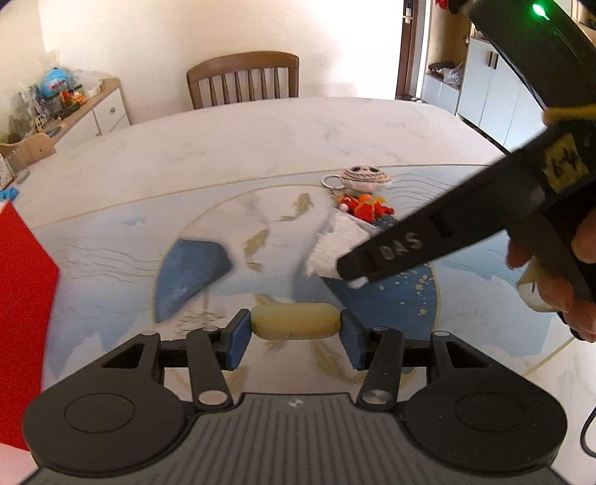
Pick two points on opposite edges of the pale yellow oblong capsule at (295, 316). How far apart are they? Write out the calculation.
Real span ≈ 1.8 cm
Edge pixels: (295, 303), (295, 339)
Span in pixels = 339 - 303 = 36 px
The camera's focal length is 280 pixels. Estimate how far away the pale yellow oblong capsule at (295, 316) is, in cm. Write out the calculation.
Depth = focal length × real span / span in pixels = 280 × 1.8 / 36 = 14.0 cm
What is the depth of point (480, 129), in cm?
191.0
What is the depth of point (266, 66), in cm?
93.5
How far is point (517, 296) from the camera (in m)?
0.20
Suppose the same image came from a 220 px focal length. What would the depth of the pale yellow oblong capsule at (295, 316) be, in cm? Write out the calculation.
Depth = focal length × real span / span in pixels = 220 × 1.8 / 36 = 11.0 cm
